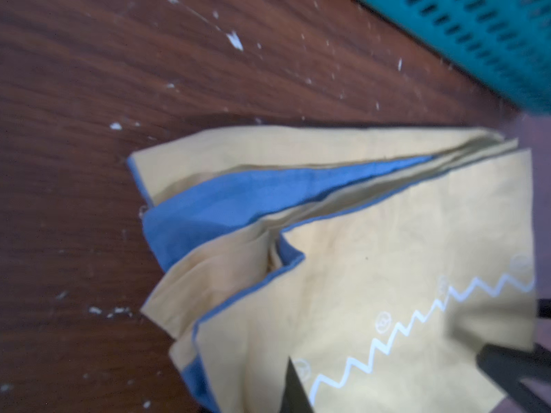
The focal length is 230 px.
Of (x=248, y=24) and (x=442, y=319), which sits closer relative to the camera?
(x=248, y=24)

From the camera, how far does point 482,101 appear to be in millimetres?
191

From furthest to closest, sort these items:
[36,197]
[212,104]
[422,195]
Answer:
[422,195] → [212,104] → [36,197]

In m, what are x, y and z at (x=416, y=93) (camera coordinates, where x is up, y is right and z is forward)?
(0.064, 0.084, 0.150)

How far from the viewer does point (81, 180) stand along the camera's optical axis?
69mm

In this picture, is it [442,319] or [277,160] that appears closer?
[277,160]

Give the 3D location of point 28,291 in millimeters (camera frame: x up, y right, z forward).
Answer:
(-24, -75, 63)

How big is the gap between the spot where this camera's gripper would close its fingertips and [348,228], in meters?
0.06

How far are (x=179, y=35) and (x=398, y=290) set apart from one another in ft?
0.47

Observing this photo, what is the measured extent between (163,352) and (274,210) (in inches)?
2.62

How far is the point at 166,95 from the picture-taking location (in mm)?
81

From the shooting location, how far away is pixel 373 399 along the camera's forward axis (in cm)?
11.6

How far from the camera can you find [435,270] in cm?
13.4

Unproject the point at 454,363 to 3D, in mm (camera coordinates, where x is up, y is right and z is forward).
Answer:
(-83, 99, 136)

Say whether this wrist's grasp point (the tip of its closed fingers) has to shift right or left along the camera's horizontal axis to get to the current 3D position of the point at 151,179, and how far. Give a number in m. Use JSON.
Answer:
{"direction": "left", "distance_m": 0.035}

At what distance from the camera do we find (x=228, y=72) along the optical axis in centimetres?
9.2

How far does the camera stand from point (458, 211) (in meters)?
0.14

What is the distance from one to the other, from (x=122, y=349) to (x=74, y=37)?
97 millimetres

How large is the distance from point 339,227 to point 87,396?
10.9 cm

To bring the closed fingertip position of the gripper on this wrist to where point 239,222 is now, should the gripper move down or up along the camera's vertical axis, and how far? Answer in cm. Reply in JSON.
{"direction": "up", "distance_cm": 4.7}

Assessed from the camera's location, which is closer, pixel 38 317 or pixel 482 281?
pixel 38 317

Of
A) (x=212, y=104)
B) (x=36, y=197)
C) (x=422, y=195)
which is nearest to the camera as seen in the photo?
(x=36, y=197)

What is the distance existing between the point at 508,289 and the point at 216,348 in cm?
16.7

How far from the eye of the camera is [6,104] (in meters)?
0.06

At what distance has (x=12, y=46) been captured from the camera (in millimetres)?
61

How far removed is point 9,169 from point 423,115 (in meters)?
0.20

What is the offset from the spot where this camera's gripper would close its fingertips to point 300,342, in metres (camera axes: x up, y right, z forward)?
(-0.002, 0.019, 0.006)
